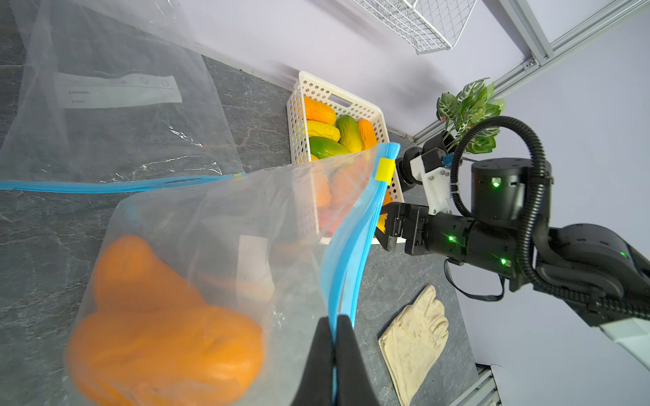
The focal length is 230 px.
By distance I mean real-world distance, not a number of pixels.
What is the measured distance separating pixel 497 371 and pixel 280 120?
0.87 meters

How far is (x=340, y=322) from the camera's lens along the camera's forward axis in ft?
0.29

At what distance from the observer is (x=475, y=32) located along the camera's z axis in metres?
0.54

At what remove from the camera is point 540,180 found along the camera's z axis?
0.21m

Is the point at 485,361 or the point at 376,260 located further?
the point at 485,361

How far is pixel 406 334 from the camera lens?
50.8 cm

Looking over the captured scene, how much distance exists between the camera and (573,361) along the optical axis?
0.54 m

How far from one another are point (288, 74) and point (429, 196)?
43.8 cm

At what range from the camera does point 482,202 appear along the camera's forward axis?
0.24 metres

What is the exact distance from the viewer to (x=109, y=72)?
34.0 centimetres

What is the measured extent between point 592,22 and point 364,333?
2.771 ft

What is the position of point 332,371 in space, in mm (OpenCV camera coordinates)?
(1, 49, 70)

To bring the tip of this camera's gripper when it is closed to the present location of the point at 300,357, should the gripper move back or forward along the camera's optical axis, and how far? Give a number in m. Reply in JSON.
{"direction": "forward", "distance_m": 0.128}

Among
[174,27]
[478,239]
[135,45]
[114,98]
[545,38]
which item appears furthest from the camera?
[545,38]

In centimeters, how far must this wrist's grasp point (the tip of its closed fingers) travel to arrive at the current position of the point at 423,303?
56.7

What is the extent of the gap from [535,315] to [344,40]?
79.9 cm

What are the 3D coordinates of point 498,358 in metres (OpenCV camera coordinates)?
(0.488, 0.424, 0.652)

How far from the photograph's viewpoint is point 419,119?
801mm

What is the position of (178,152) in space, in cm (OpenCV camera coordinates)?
(-23.5, -7.0, 35.7)

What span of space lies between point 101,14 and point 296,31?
31.8 centimetres

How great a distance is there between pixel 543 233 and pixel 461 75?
0.59 meters

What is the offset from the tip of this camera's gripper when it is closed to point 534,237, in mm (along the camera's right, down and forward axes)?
(195, -18, 120)

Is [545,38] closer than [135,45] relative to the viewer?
No

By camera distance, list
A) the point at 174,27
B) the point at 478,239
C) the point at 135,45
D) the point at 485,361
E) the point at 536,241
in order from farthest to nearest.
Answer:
the point at 485,361 > the point at 174,27 > the point at 135,45 > the point at 478,239 > the point at 536,241

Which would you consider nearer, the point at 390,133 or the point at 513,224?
the point at 513,224

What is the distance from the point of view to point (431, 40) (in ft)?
1.16

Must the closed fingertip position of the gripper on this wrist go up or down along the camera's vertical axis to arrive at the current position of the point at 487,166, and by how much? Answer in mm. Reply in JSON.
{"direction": "up", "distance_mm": 82}
